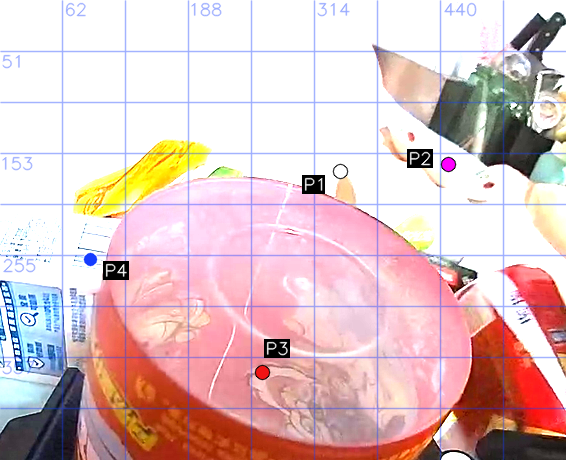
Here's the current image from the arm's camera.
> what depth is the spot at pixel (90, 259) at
That's 13.9 centimetres.
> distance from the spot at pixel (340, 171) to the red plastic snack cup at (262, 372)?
39.1 centimetres or so.
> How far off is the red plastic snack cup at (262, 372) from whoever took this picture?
Roughly 5.6 centimetres from the viewpoint.
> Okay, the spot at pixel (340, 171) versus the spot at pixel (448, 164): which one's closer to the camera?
The spot at pixel (340, 171), by the look of it.
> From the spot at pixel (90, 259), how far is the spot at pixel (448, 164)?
Approximately 55.7 centimetres.
